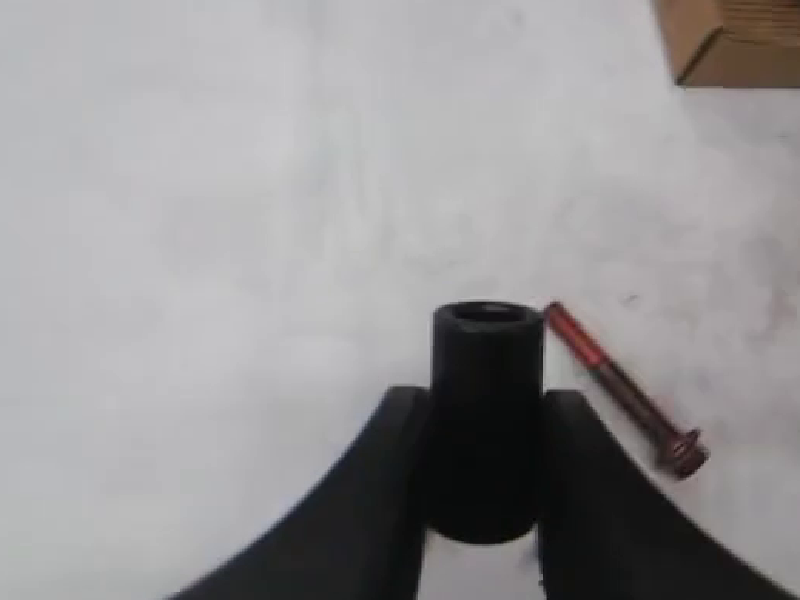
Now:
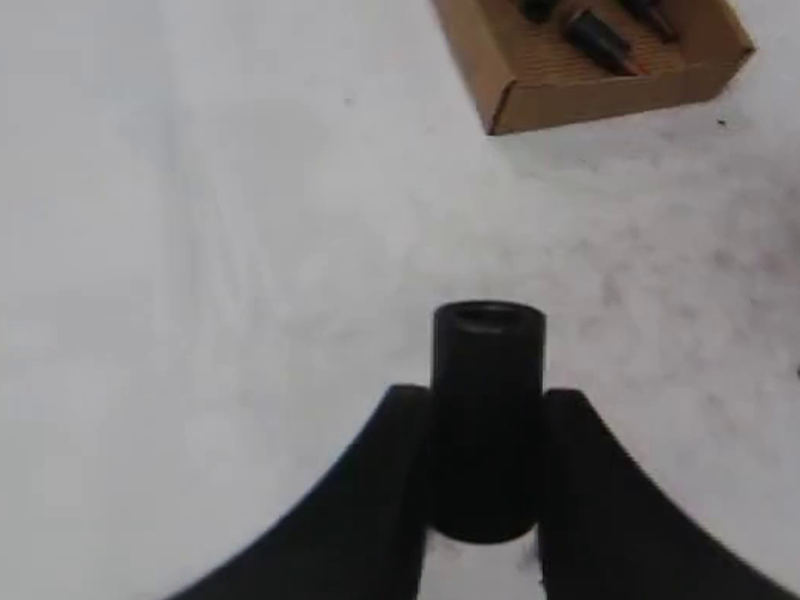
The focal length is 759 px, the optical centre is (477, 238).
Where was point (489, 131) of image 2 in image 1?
[677, 80]
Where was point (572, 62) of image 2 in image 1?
[793, 13]
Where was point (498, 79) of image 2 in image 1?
[701, 21]
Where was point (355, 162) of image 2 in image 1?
[516, 91]
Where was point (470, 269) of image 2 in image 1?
[626, 244]
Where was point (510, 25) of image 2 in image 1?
out of view
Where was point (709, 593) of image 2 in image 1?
on the gripper
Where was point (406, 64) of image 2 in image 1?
out of view
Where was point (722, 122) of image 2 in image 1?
out of view
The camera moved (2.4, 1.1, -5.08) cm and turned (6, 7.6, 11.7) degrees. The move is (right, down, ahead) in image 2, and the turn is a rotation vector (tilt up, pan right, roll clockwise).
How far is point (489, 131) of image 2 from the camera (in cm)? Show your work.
Match in image 1: (677, 80)
Lens distortion: small
Without the rotation = (677, 80) rotated by (-6, -7.6, -11.7) degrees = (544, 138)
Shift in x = 544 - 489 = 55 px
Pixels from centre = 544 - 477 = 67 px
Depth = (focal length * move right - pixels from centre * move ahead) / shift = (759 * 2.4 - 67 * (-5.08)) / 55 = (1821.6 - (-340.36)) / 55 = 2161.96 / 55 = 39.3 cm
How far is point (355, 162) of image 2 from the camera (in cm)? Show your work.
Match in image 1: (516, 91)
Lens distortion: small
Without the rotation = (516, 91) rotated by (-6, -7.6, -11.7) degrees = (394, 177)
Shift in x = 394 - 355 = 39 px
Pixels from centre = 394 - 477 = -83 px
Depth = (focal length * move right - pixels from centre * move ahead) / shift = (759 * 2.4 - (-83) * (-5.08)) / 39 = (1821.6 - 421.64) / 39 = 1399.96 / 39 = 35.9 cm
